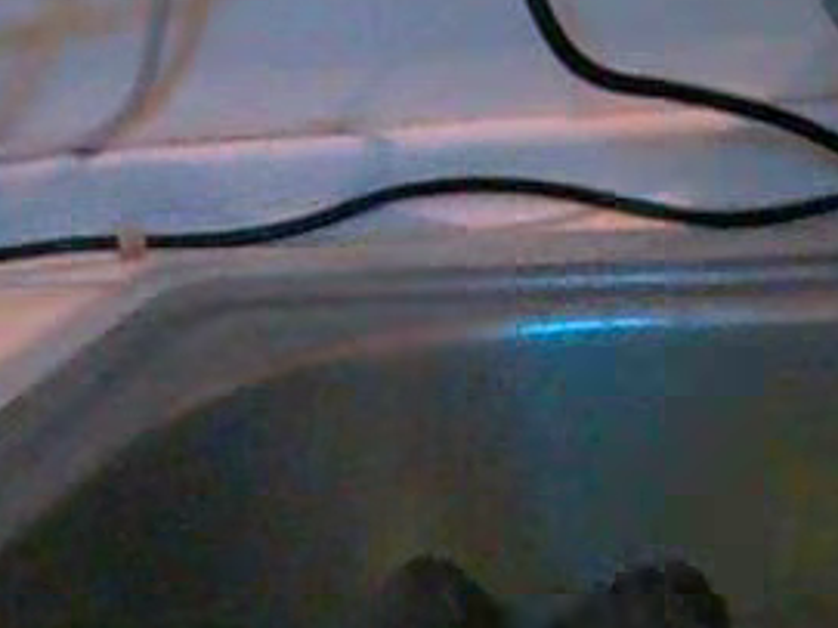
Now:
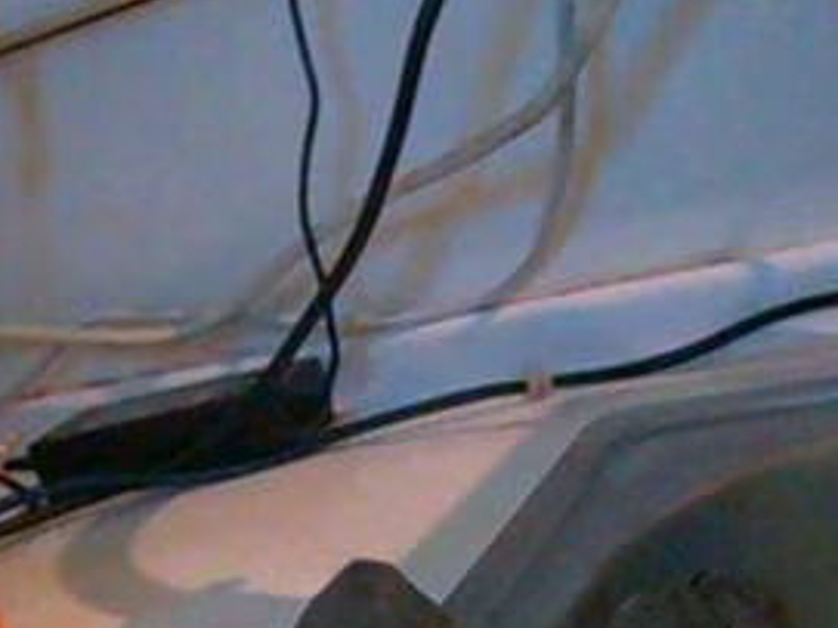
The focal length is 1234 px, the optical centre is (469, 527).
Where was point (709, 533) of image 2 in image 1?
[265, 422]
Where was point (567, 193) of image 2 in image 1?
[174, 30]
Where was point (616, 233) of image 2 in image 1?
[227, 84]
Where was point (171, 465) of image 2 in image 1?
out of view
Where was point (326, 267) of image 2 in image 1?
out of view
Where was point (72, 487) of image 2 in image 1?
out of view
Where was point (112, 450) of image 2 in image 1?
out of view
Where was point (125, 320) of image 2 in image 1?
out of view
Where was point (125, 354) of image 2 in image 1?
out of view
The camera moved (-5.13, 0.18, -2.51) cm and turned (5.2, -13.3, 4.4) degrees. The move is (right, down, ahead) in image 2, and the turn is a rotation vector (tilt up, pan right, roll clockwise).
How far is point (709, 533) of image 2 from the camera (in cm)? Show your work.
In image 1: (265, 422)
Lens distortion: small
Without the rotation = (265, 422) rotated by (-5.2, 13.3, -4.4) degrees = (550, 540)
Parallax in x = 550 - 709 = -159 px
Pixels from centre = 550 - 469 = 81 px
Depth = (focal length * move right - pixels from centre * move ahead) / parallax = (1234 * (-5.13) - 81 * (-2.51)) / (-159) = (-6330.42 - (-203.31)) / (-159) = -6127.11 / (-159) = 38.5 cm
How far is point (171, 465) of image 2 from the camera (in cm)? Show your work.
In image 1: out of view, so can't triangulate
Estimated depth ≈ 54.0 cm
